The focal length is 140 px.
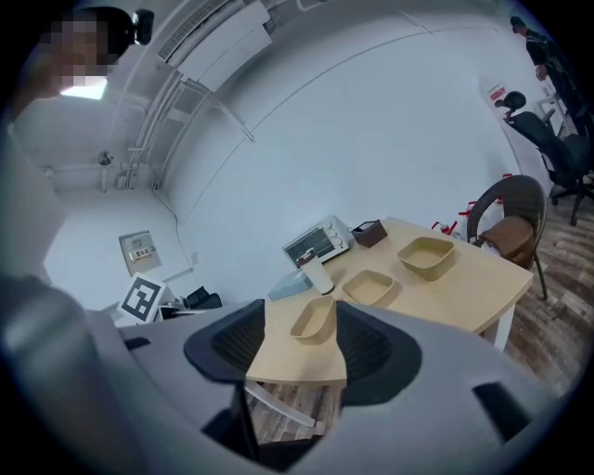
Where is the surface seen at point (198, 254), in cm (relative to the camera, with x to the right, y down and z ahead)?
(-146.7, 31.7, 180.1)

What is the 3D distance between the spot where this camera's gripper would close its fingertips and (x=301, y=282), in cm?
63.7

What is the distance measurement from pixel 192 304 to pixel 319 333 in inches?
72.02

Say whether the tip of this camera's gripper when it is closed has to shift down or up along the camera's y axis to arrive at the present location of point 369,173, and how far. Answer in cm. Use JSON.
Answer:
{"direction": "up", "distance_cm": 51.2}

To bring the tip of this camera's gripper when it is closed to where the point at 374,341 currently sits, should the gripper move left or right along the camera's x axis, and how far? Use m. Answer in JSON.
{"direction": "right", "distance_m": 0.049}

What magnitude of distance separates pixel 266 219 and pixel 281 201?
0.23 meters

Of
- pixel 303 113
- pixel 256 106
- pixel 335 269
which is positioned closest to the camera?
pixel 335 269

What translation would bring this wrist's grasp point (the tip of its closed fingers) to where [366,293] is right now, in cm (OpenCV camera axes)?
(21.4, 13.0, 27.3)

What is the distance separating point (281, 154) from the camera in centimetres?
114.2

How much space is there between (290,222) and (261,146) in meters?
0.79

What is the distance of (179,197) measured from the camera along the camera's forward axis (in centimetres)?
175.7

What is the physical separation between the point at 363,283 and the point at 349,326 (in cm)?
41.0

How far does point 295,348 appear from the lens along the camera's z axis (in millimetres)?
339

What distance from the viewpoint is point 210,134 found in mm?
1366

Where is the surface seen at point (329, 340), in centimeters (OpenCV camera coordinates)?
(8.0, 27.4, 30.4)

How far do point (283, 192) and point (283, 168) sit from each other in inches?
8.45

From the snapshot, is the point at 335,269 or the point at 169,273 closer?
the point at 335,269

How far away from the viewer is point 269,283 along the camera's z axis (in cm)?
144.5

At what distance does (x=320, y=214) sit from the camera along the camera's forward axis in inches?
44.51

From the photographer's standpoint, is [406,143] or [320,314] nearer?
[320,314]

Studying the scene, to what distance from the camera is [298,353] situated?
31.0 centimetres

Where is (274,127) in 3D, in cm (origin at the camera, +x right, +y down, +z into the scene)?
(-21.8, -98.5, 111.4)

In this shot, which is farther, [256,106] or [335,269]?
[256,106]

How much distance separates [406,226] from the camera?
599 mm

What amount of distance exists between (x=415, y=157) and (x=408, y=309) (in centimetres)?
115.1

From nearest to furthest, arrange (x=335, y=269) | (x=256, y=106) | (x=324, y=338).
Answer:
(x=324, y=338) < (x=335, y=269) < (x=256, y=106)

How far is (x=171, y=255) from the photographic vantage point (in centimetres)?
161.6
